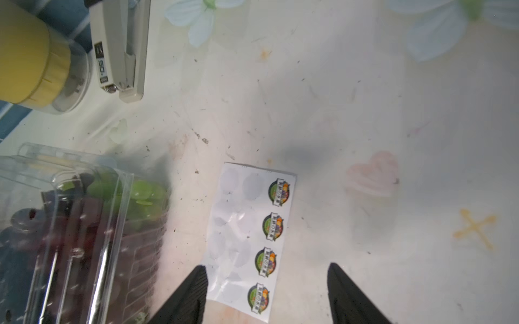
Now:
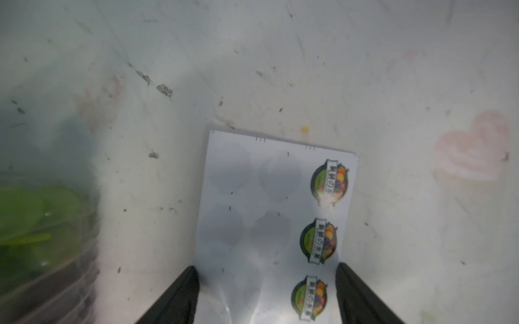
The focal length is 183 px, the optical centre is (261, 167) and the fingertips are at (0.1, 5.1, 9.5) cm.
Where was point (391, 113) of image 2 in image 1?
[317, 152]
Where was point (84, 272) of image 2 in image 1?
[160, 226]
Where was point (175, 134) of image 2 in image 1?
[207, 162]
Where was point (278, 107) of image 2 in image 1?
[256, 149]
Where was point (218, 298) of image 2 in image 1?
[215, 249]
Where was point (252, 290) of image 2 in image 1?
[234, 250]
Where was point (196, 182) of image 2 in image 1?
[213, 187]
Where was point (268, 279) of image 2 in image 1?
[243, 246]
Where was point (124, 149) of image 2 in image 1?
[185, 169]
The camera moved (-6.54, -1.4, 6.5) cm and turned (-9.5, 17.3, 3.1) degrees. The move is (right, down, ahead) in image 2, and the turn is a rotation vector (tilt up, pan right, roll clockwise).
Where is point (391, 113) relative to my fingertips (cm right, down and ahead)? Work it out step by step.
Match in image 1: (317, 152)
Lens distortion: small
Corrected for the turn = (317, 152) rotated by (9.5, -17.3, -3.1) degrees = (259, 120)
Disparity in x = 259 - 391 = -132 px
Pixels from centre = 259 - 261 = -2 px
Depth = (focal length * move right - pixels from centre * move ahead) / disparity = (183 * (-6.54) - (-2) * 6.5) / (-132) = (-1196.82 - (-13)) / (-132) = -1183.82 / (-132) = 9.0 cm
Right of the camera ≈ 6.4 cm
Down from the camera ≈ -2.5 cm
Offset = (right, down, depth) - fingertips = (6.4, -2.5, 9.0) - (0.1, 5.1, 9.5) = (6.3, -7.6, -0.5) cm
If I closed now, would that point be between the fingertips? no
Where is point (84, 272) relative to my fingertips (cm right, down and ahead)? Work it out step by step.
Match in image 1: (160, 226)
Lens distortion: small
Corrected for the turn = (160, 226) rotated by (9.5, -17.3, -3.1) degrees = (82, 212)
Disparity in y = 212 - 272 = -60 px
Pixels from centre = 212 - 167 = 45 px
Depth = (focal length * move down - pixels from centre * move ahead) / disparity = (183 * (-1.4) - 45 * 6.5) / (-60) = (-256.2 - 292.5) / (-60) = -548.7 / (-60) = 9.1 cm
Right of the camera ≈ -8.9 cm
Down from the camera ≈ 4.9 cm
Offset = (right, down, depth) - fingertips = (-8.9, 4.9, 9.1) - (0.1, 5.1, 9.5) = (-9.0, -0.2, -0.4) cm
If I closed now, would that point be between the fingertips? no
